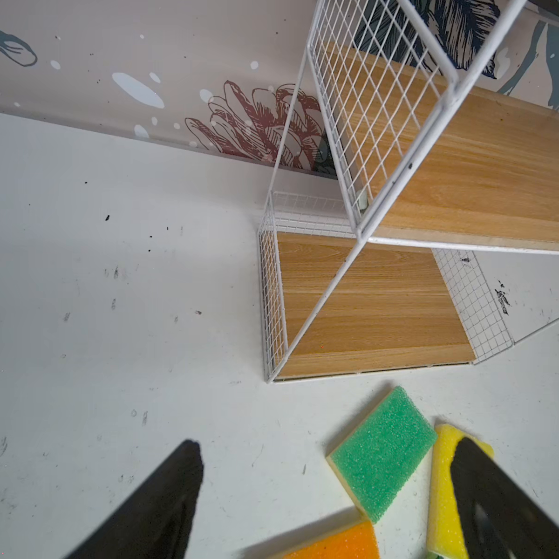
<question>If the gripper and the light green foam sponge @ (374, 460) were listed in the camera's left-to-right order, would the light green foam sponge @ (374, 460) come last?</question>
<answer>Yes.</answer>
<question>To look directly at the light green foam sponge @ (374, 460), should a person sharing the camera's viewpoint turn right or left?</question>
<answer>Right.</answer>
<question>If the goal is to get the bottom board @ (387, 323) nearer the photo's vertical midline, should I tap its left or right side?</question>
<answer>Right.</answer>
<question>A puck slides from the yellow foam sponge @ (449, 528) horizontally toward the left border of the image. Will it go over the image's central vertical line?</question>
<answer>Yes.</answer>
